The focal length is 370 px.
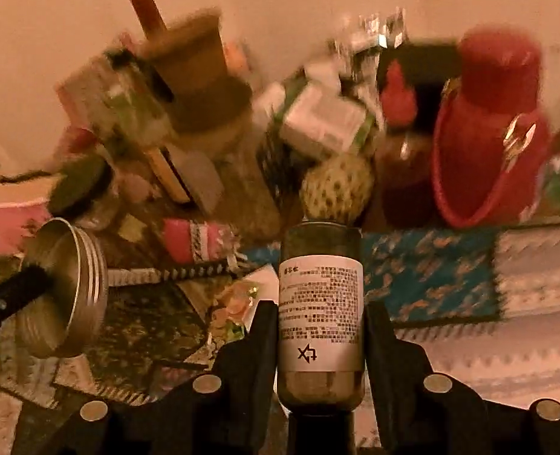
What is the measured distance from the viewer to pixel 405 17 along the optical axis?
0.48 metres

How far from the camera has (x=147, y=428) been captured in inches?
2.67

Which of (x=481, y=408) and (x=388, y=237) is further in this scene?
(x=388, y=237)

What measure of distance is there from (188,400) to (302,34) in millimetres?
579

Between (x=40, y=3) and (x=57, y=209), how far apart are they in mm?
503

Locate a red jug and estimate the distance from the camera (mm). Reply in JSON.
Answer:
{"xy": [493, 137], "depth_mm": 244}

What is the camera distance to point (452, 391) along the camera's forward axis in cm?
6.9

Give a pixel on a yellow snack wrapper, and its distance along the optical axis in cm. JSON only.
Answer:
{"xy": [236, 300], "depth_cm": 35.5}

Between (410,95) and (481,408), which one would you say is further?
(410,95)

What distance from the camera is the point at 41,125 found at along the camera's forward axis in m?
0.76

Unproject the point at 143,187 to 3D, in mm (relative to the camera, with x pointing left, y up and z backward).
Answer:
(169, 49, -437)

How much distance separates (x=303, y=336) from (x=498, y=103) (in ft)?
0.78

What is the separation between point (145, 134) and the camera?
1.458 ft

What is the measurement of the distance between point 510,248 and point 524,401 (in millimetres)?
148

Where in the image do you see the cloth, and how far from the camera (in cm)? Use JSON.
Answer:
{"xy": [454, 294], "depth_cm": 30.7}

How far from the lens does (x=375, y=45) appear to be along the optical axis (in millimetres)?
491

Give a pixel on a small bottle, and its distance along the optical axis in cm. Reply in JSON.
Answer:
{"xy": [321, 312], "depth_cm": 10.3}

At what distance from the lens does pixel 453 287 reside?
1.022 feet

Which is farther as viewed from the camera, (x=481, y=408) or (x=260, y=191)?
(x=260, y=191)

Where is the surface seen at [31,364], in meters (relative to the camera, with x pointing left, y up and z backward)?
(0.350, -0.189, -0.408)

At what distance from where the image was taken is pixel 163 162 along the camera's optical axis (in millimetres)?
430
